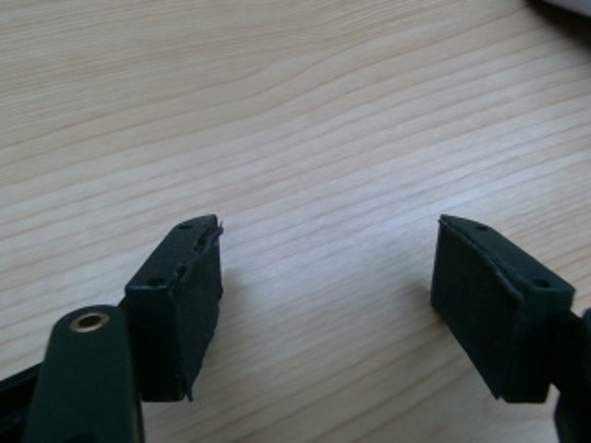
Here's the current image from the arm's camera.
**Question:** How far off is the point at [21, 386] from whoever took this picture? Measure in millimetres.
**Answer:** 61 mm

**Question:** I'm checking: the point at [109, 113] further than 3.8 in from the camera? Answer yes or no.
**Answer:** yes

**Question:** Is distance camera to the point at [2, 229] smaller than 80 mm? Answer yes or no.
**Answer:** no

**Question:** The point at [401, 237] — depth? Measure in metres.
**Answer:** 0.120 m

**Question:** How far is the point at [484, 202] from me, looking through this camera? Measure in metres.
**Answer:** 0.126 m

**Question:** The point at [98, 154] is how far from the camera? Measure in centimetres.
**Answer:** 13.2 cm

